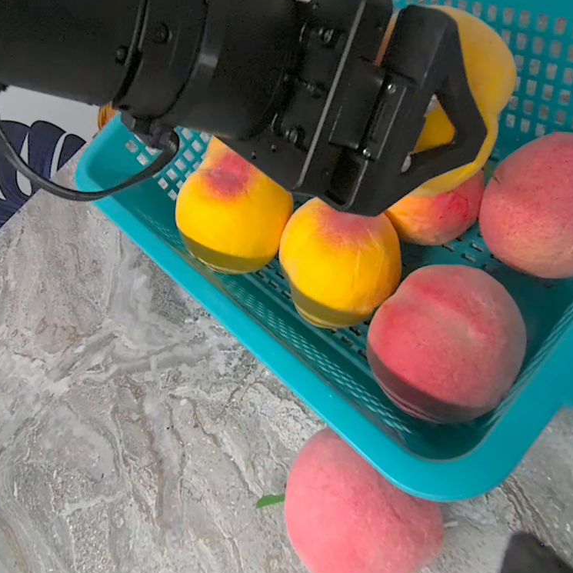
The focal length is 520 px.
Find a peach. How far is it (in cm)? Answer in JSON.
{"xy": [559, 187], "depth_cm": 26.4}
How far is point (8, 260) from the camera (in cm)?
56.0
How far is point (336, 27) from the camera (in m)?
0.183
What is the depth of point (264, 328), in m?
0.260
